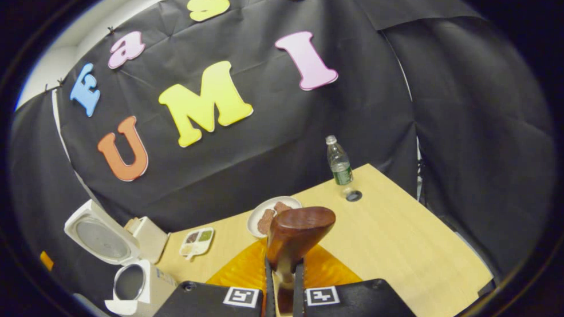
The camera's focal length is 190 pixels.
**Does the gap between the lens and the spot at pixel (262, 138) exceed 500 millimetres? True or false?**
True.

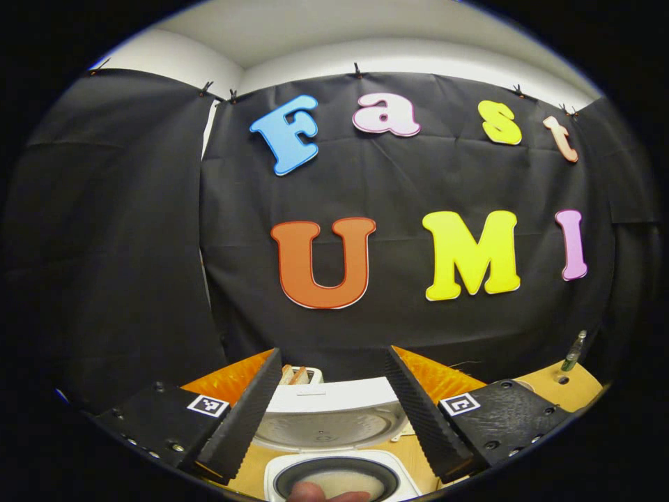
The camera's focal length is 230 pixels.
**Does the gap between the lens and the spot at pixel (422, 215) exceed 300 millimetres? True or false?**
True.

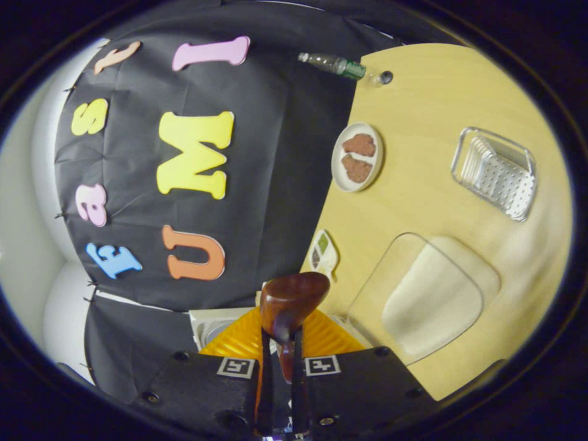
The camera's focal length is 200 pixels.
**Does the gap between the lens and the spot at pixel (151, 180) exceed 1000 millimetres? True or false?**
False.

